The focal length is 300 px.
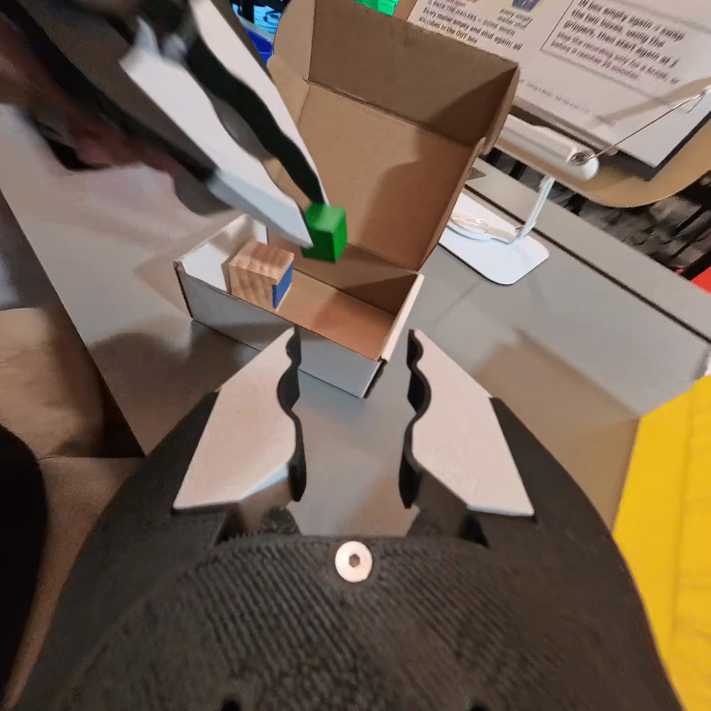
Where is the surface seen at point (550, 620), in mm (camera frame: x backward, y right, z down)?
(-44, 29, 39)

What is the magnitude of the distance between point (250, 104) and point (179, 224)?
7.61 inches

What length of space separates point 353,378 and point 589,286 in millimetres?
406

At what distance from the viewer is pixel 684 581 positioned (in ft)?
0.47

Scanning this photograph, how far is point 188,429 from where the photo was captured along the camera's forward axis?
79mm

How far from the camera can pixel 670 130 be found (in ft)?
0.75

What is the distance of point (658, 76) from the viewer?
225 mm

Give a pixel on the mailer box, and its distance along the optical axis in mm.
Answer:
(338, 369), 209 mm

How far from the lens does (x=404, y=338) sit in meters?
0.28

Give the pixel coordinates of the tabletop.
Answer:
[538, 346]

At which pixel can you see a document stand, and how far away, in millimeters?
(515,250), 426 millimeters

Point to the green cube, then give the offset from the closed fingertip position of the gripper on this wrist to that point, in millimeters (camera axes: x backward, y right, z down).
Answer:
(327,233), offset (-29, -17, -60)

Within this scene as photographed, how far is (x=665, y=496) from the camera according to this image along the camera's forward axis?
19.1cm

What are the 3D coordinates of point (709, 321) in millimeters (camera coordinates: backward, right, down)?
(-432, 513, -49)

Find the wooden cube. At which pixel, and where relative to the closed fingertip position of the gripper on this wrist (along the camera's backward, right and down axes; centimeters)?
(256, 275), offset (-7.6, -7.6, -4.7)

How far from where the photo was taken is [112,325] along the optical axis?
220mm

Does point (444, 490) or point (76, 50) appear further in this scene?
point (76, 50)

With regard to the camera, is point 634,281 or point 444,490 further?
point 634,281

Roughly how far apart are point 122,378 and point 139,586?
191 millimetres

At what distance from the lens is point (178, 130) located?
0.395ft

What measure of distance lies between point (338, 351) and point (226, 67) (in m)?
0.15

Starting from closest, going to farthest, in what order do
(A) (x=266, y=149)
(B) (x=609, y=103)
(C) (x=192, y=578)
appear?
1. (C) (x=192, y=578)
2. (A) (x=266, y=149)
3. (B) (x=609, y=103)
